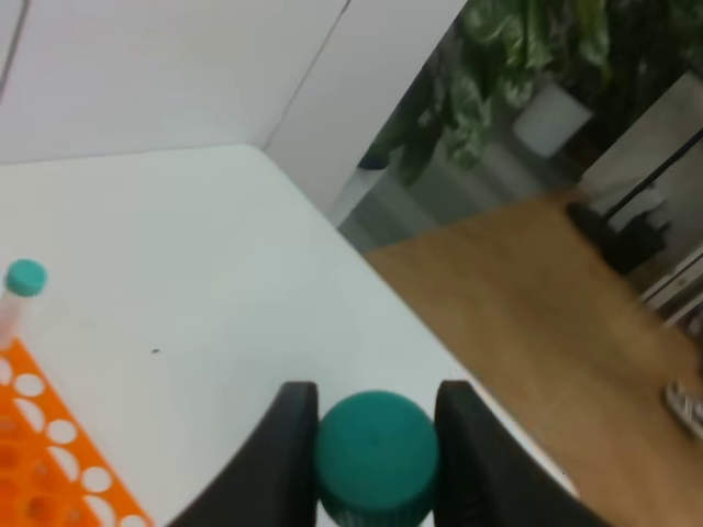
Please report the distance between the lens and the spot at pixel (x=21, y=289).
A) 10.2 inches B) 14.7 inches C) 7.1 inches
B
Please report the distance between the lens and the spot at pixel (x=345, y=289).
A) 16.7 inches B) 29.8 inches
B
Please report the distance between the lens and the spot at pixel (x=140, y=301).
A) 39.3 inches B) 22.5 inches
B
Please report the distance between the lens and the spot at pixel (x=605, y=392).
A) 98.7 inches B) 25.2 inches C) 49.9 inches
A
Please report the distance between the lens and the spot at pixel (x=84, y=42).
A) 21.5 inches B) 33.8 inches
A
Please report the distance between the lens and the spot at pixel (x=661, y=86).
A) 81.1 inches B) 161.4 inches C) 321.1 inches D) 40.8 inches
B
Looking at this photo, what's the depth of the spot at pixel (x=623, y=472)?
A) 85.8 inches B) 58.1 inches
A
